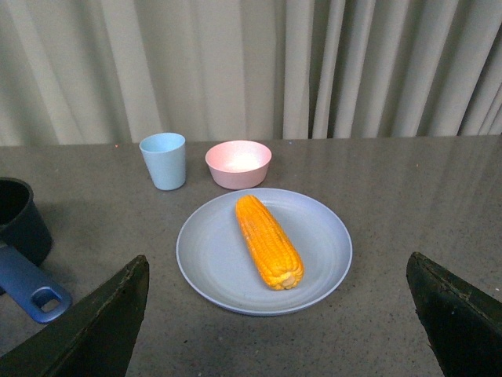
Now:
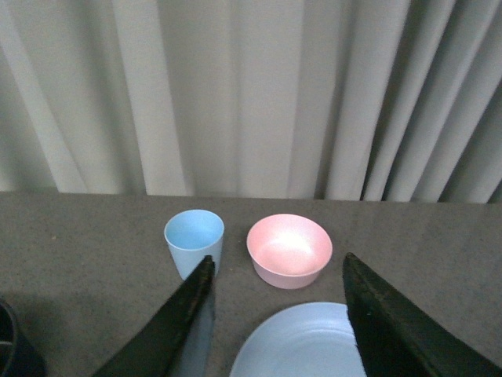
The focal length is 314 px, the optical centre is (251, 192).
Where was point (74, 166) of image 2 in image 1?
[72, 119]
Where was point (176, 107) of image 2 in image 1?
[150, 61]
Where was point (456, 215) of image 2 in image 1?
[386, 145]
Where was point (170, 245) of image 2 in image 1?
[143, 151]
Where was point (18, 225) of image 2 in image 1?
[28, 164]
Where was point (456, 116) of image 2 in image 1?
[376, 59]
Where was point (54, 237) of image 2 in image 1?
[57, 170]
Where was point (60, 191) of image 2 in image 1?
[61, 143]
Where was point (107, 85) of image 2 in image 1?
[95, 48]
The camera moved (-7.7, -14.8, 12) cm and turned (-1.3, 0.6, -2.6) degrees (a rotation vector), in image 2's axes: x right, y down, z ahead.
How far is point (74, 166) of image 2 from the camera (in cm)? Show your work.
Match in image 1: (72, 119)
Lens distortion: small
Corrected for the turn = (72, 119) rotated by (1.3, -0.6, 2.6) degrees = (70, 103)
Disparity in y = 103 − 166 = -63 px
Pixels from centre = 103 − 192 = -89 px
Depth = (focal length × move down − pixels from centre × move ahead) / disparity = (314 × (-14.8) − (-89) × 12) / (-63) = (-4647.2 − (-1068)) / (-63) = -3579.2 / (-63) = 56.8 cm
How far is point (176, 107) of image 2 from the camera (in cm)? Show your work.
Match in image 1: (150, 61)
Lens distortion: small
Corrected for the turn = (150, 61) rotated by (1.3, -0.6, 2.6) degrees = (152, 47)
Disparity in y = 47 − 107 = -60 px
Pixels from centre = 47 − 192 = -145 px
Depth = (focal length × move down − pixels from centre × move ahead) / disparity = (314 × (-14.8) − (-145) × 12) / (-60) = (-4647.2 − (-1740)) / (-60) = -2907.2 / (-60) = 48.5 cm
